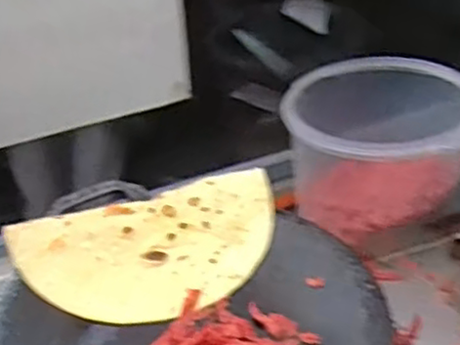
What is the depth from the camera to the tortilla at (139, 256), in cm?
64.3
